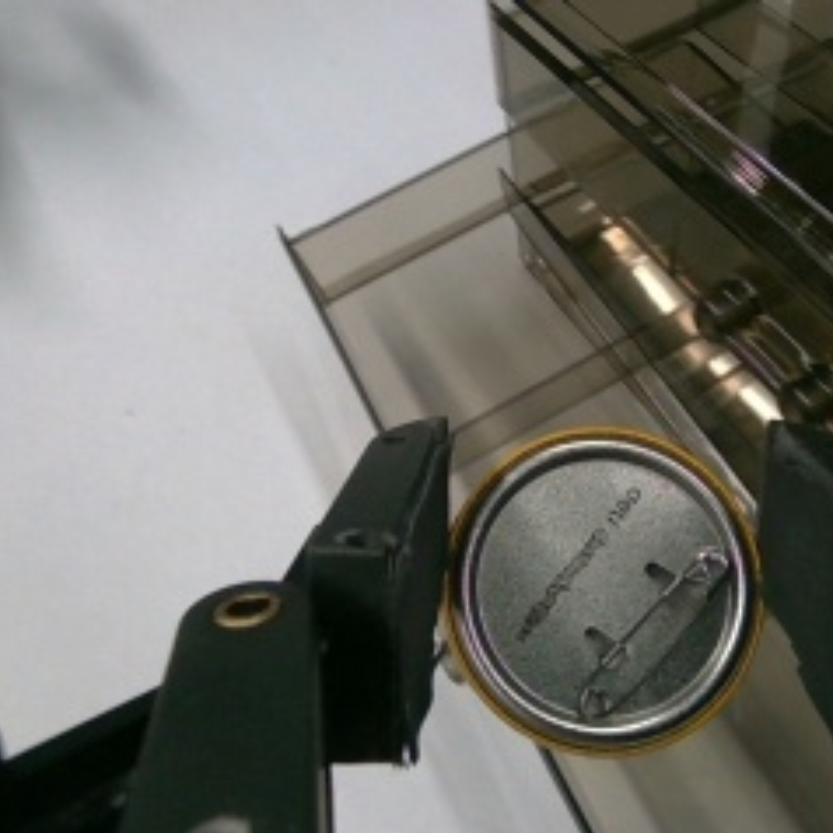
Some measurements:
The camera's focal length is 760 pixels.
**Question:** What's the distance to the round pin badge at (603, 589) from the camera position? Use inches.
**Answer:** 3.4 in

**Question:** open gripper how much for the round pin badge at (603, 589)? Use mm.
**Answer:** 34 mm

